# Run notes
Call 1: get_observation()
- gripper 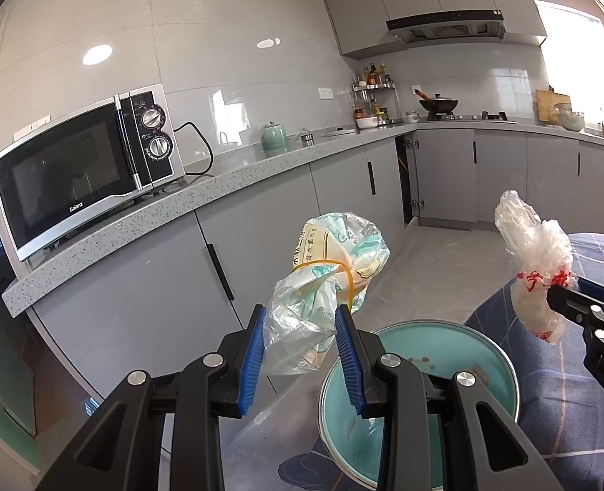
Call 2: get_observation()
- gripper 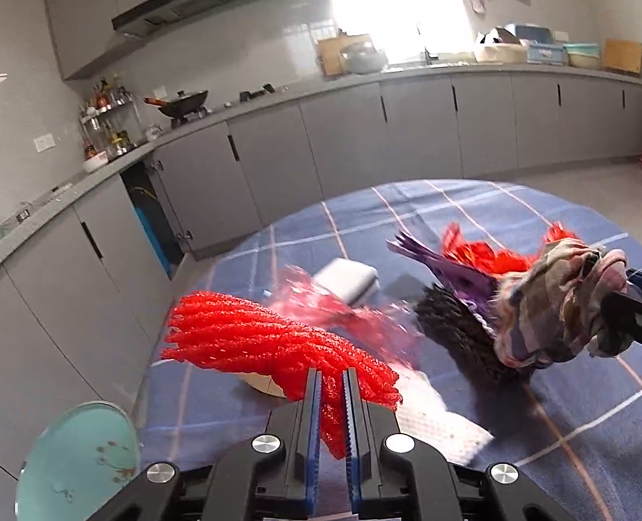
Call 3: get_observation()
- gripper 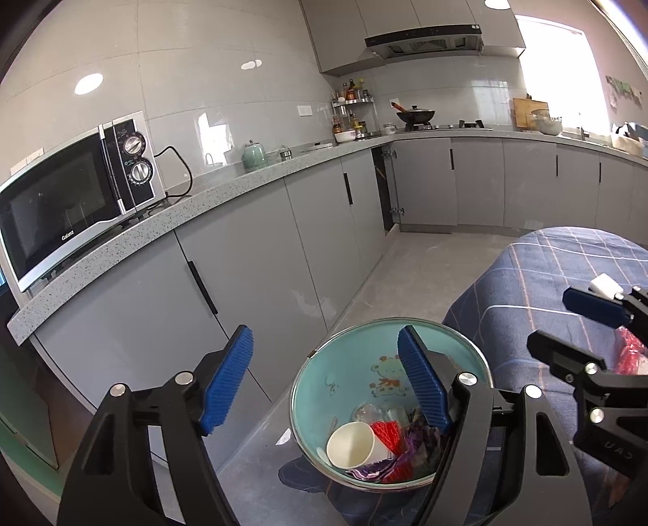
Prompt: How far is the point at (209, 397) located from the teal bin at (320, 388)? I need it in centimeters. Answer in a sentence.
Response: I'd say 26.1 centimeters.

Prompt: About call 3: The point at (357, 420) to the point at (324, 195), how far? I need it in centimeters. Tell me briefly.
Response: Roughly 79.4 centimeters in a straight line.

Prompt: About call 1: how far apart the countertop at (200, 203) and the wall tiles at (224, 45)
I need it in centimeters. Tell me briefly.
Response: About 112.7 centimeters apart.

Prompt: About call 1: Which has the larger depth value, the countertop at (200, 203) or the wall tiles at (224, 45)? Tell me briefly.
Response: Probably the wall tiles.

